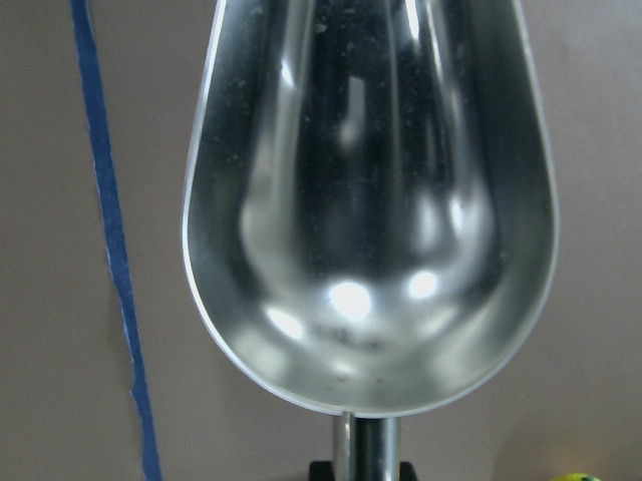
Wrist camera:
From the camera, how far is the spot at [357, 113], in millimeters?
Roughly 155mm from the viewpoint.
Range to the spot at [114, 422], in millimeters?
I'd say 259mm.
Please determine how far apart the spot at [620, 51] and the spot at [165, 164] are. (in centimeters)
It comes to 25.3cm.
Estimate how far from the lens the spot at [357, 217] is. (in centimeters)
15.2cm or so.
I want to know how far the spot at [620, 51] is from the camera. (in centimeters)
Roughly 25.3cm.
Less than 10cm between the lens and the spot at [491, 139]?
no
